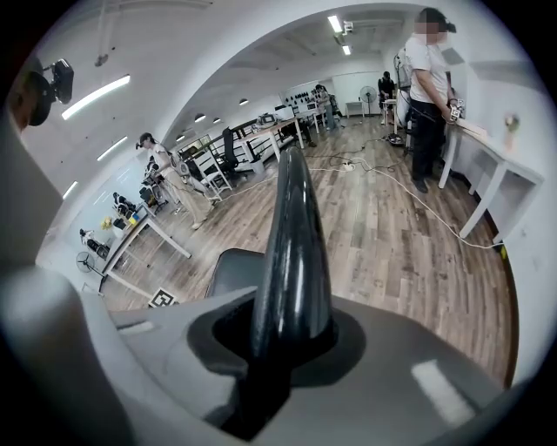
camera range to point (341,246) (feet):
3.3
point (359,226) distance from lens (feet):
3.5
point (366,158) to point (173,263) dist (feet):
11.4
proximity winner point (326,130) vs point (352,116):
point (326,130)
depth to point (377,141) (feet):
7.4
estimated depth of point (173,263) (feet):
5.3
